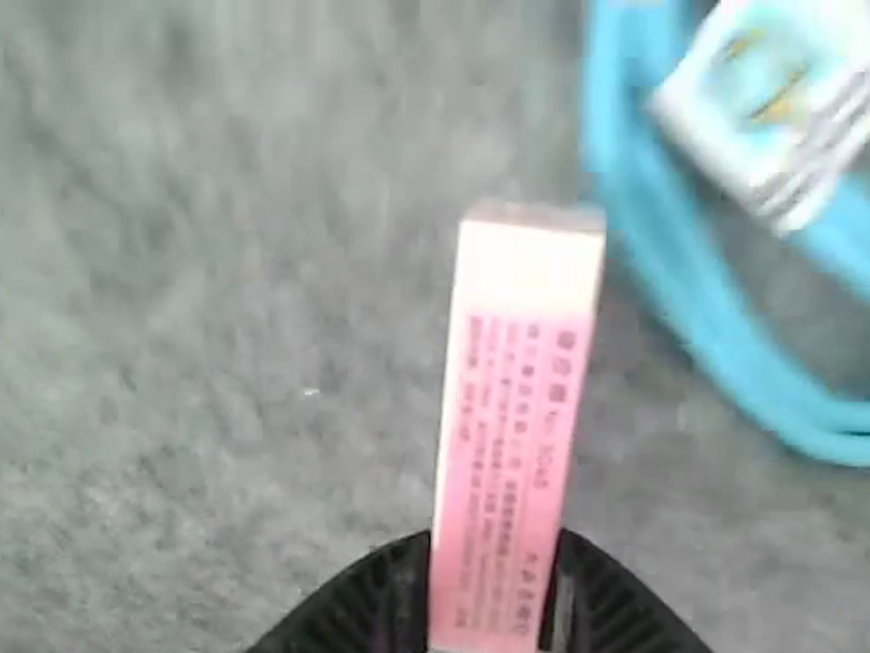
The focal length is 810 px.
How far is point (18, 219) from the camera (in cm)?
13.1
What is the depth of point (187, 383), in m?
0.142
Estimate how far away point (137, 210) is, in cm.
13.0
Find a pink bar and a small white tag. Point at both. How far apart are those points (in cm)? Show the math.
Pink bar: at (501, 467), depth ~ 11.3 cm
Small white tag: at (791, 72), depth ~ 11.2 cm
Gap across the image ~ 6.8 cm
Depth gap = 11.3 - 11.2 = 0.1 cm
Distance = sqrt(gap across the image**2 + depth gap**2) = sqrt(6.8**2 + 0.1**2) = 6.8 cm
